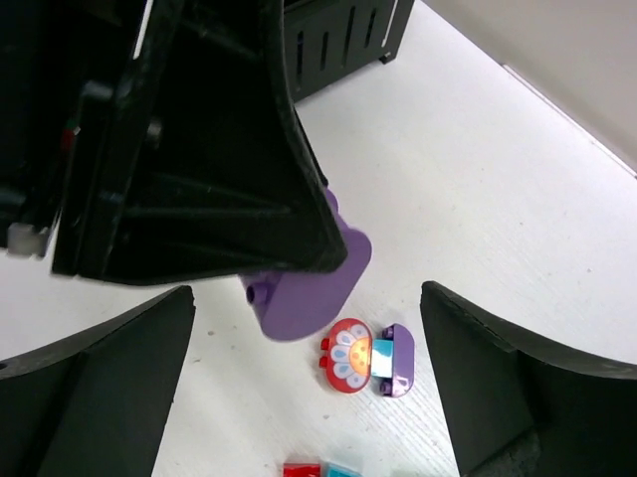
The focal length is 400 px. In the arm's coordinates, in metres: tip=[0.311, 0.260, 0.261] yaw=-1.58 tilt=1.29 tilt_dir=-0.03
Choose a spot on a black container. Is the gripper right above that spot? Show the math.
Black container: pixel (334, 37)
Where the gripper would land: (306, 295)
Gap right in the image ≈ 0.032 m
Gap up in the image ≈ 0.303 m
Image right, in the arm's axes = (cos(yaw), sin(yaw)) = (cos(-1.58), sin(-1.58)) = (-0.009, -1.000)
Image up, in the arm's axes = (-sin(yaw), cos(yaw)) = (1.000, -0.009)
Move = gap right · image right + gap up · image up = 0.032 · (-0.009, -1.000) + 0.303 · (1.000, -0.009) = (0.303, -0.035) m
Target = tip + move = (0.311, 0.260) + (0.303, -0.035) = (0.614, 0.225) m
Length of the move = √(0.303² + (-0.035)²) = 0.305 m
Lined up (within 0.02 m)? 0.305 ≥ 0.02, so no
